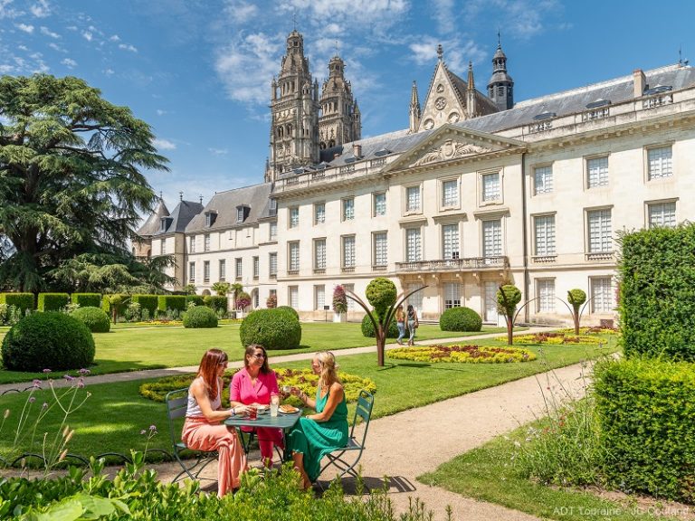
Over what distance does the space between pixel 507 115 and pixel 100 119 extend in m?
25.3

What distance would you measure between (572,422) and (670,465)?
109 cm

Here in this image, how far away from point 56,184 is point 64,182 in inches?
17.5

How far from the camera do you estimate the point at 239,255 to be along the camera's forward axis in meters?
50.9

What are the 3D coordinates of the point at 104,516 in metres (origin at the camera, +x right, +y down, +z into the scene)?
(-1.06, 1.12, 2.27)

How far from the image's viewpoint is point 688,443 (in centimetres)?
425

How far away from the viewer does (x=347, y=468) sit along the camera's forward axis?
5211mm

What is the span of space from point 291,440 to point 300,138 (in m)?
62.5

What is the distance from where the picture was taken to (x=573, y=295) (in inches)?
807

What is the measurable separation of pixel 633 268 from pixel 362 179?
1205 inches

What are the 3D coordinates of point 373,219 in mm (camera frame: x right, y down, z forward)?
(1766, -2820, 35656)

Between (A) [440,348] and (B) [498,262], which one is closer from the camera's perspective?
(A) [440,348]

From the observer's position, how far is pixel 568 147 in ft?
91.0

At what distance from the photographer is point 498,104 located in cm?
4872

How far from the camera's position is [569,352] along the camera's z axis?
576 inches

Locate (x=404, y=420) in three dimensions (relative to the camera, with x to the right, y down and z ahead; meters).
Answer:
(0.80, 2.25, 7.34)

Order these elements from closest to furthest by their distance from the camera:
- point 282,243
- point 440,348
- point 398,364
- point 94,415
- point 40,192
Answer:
point 94,415
point 398,364
point 440,348
point 40,192
point 282,243

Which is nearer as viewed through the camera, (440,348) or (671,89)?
(440,348)

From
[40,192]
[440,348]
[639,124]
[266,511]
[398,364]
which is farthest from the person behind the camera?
[40,192]

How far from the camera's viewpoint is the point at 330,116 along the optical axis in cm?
7275

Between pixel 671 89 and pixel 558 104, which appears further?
pixel 558 104

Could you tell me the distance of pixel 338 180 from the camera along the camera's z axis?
36906mm

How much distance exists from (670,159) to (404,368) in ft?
67.9
